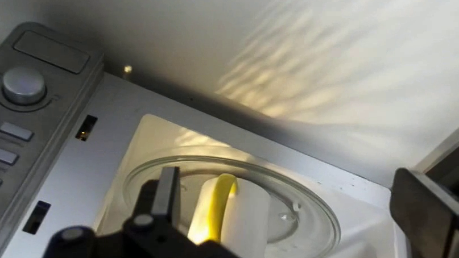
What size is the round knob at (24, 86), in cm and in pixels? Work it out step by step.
True span: about 3.1 cm
Opposite edges: (24, 67), (24, 105)
Span in the image = 105 - 67 = 38 px
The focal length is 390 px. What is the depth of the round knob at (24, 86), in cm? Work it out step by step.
Distance from the camera = focal length * true span / span in the image = 390 * 3.1 / 38 = 31.8 cm
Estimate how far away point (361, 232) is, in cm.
43.6
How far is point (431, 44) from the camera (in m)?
0.296
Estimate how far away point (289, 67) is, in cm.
34.5
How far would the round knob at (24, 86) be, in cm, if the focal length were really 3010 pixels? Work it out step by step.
Distance from the camera = focal length * true span / span in the image = 3010 * 3.1 / 38 = 245.6 cm
